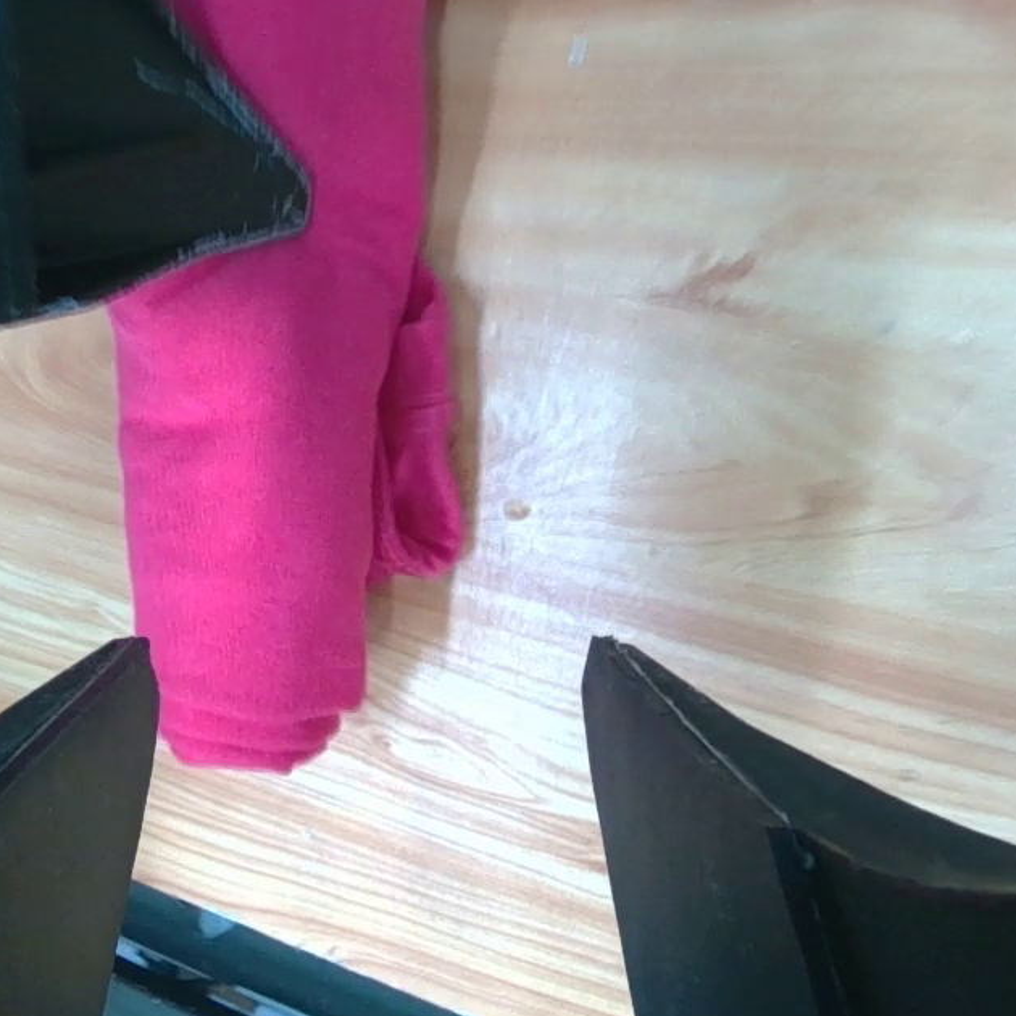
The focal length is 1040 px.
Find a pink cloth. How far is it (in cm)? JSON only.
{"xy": [286, 391], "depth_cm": 22.8}
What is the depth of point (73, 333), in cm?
31.1
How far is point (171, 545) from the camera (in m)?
0.24
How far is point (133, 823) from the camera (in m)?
0.14
